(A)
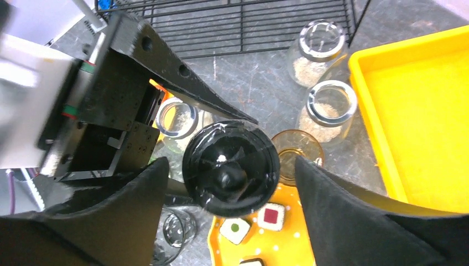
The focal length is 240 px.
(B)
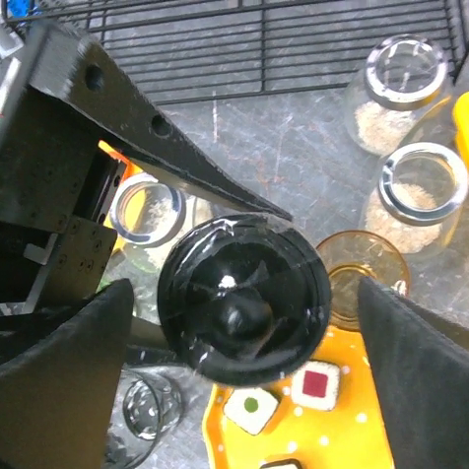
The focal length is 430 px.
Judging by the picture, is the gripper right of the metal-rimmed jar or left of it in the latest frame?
Left.
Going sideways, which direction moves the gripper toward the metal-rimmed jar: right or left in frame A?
Right.
